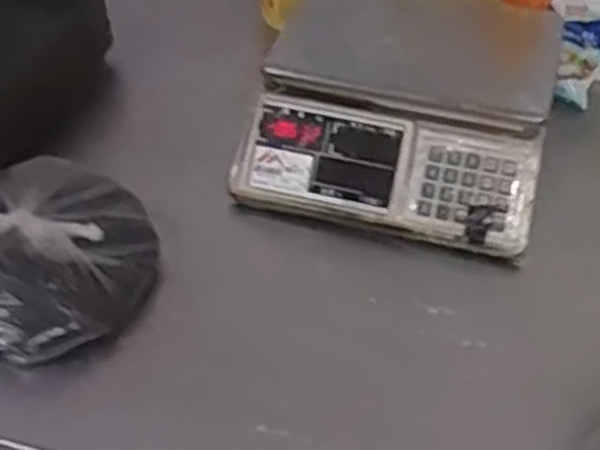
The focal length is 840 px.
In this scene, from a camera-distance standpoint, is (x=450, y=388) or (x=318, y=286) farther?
(x=318, y=286)

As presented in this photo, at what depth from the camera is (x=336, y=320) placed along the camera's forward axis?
83.5 cm

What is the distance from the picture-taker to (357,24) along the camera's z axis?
3.219 ft

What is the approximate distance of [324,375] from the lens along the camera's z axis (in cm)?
78.6

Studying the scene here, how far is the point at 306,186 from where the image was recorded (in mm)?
927

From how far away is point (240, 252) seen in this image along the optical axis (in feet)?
2.957

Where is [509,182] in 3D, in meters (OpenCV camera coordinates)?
(0.223, -0.045, 0.881)

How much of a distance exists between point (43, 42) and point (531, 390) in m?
0.779

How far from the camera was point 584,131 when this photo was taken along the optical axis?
108.8 centimetres

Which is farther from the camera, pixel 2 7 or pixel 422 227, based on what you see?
pixel 2 7

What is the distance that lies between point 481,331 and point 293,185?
26.1 centimetres

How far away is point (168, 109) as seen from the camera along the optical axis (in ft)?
3.552

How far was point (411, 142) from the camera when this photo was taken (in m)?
0.900

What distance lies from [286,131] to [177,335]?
0.257m

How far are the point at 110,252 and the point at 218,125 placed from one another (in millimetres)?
262

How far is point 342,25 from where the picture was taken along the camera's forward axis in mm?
988

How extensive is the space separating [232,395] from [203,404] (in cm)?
2.7

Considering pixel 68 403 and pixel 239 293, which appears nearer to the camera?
pixel 68 403

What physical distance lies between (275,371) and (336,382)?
2.31 inches

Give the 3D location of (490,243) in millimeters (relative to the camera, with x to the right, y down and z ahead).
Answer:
(204, 20, 881)

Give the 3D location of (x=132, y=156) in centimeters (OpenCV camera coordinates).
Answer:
(-21.2, -8.8, 109.4)

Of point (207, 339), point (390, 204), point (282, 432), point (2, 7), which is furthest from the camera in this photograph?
point (2, 7)

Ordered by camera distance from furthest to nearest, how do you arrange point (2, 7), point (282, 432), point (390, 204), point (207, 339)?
point (2, 7)
point (390, 204)
point (207, 339)
point (282, 432)
